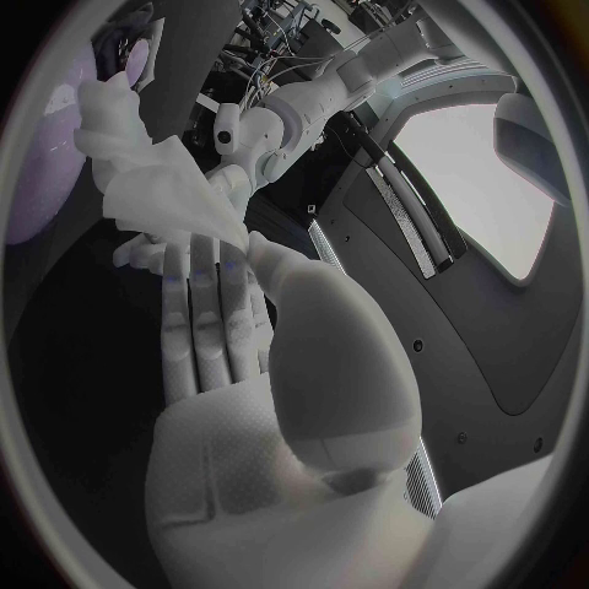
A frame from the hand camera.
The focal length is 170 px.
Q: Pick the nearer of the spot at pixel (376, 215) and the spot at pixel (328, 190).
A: The spot at pixel (376, 215) is nearer.
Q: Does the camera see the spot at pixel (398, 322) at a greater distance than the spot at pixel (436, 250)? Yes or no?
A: Yes.
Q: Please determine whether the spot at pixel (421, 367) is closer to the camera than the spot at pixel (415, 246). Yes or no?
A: No.
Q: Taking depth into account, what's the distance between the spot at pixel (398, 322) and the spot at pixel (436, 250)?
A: I'd say 1.1 m.
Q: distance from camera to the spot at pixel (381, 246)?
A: About 1.6 m.
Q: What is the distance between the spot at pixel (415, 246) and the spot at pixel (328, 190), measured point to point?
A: About 2.6 m, straight-line.
